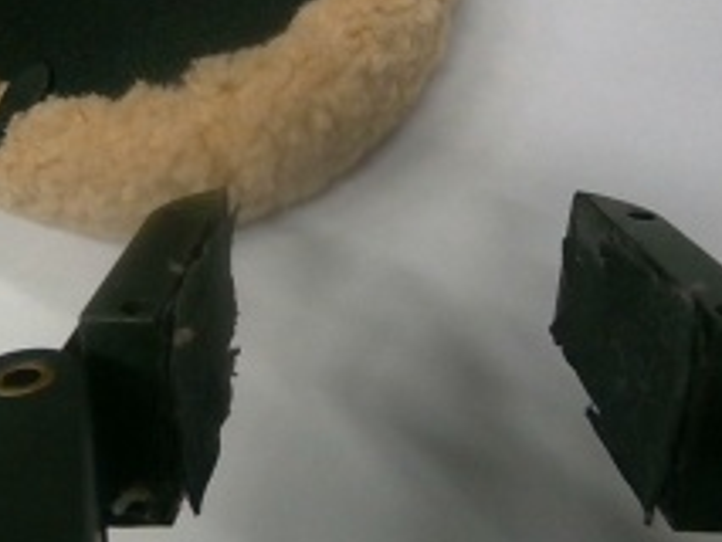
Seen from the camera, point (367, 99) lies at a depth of 12.7 cm.
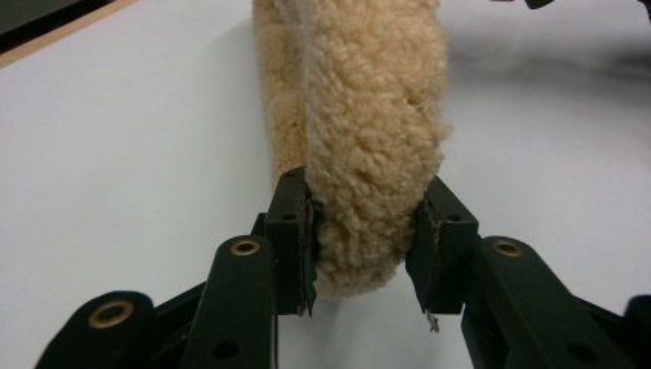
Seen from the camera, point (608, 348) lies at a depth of 4.8 cm.
